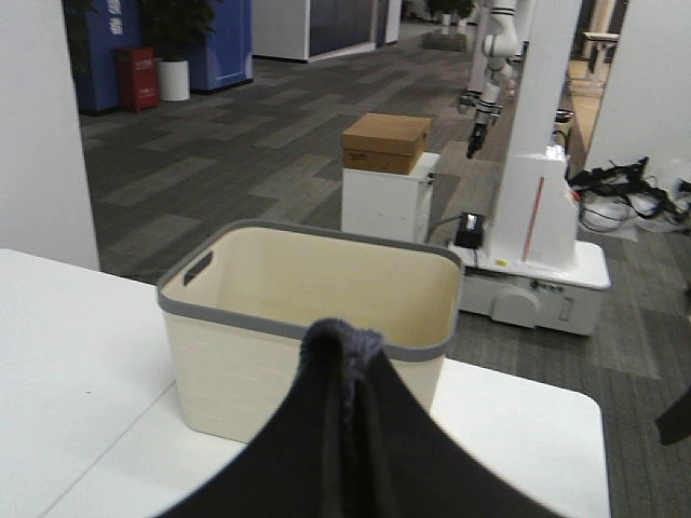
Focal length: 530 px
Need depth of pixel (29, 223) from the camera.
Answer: The depth is 132.8 centimeters.
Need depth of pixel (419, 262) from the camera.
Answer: The depth is 76.3 centimeters.
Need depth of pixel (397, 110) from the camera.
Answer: The depth is 569.4 centimeters.
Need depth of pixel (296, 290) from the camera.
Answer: The depth is 83.2 centimeters.
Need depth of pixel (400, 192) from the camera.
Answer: The depth is 222.5 centimeters.
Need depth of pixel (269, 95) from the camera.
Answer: The depth is 629.2 centimeters.
